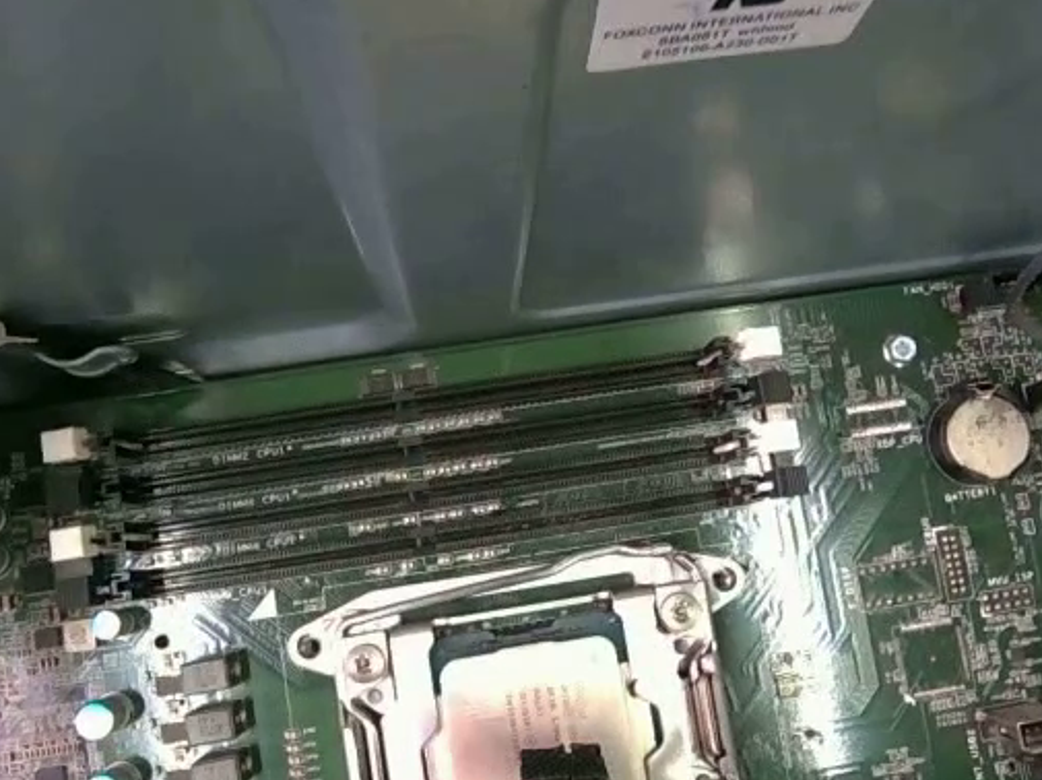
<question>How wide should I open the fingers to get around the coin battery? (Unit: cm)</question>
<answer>2.3 centimetres</answer>
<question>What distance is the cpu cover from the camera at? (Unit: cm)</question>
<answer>17.7 centimetres</answer>
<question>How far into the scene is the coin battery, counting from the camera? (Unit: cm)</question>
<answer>18.8 centimetres</answer>
